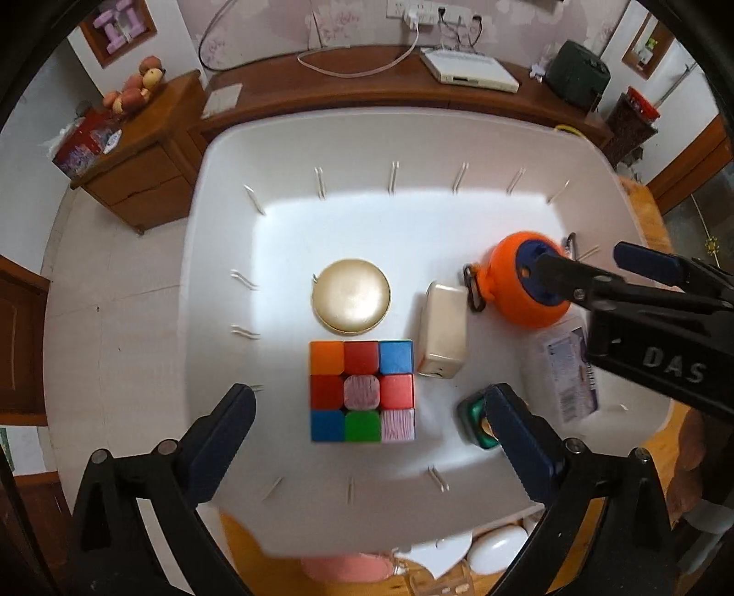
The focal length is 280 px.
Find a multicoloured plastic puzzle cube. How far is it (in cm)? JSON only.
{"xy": [362, 391], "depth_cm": 13.8}
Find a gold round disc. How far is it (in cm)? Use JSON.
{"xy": [352, 295], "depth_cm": 18.7}
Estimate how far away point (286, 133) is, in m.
0.152
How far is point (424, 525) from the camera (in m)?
0.103
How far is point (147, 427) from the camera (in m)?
0.735
